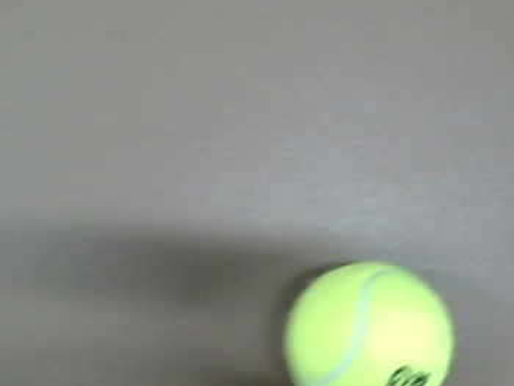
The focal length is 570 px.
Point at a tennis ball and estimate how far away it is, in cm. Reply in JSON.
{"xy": [369, 329], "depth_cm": 21.6}
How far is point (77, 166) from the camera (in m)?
0.262
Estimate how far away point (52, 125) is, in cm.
26.1
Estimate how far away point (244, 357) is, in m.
0.271
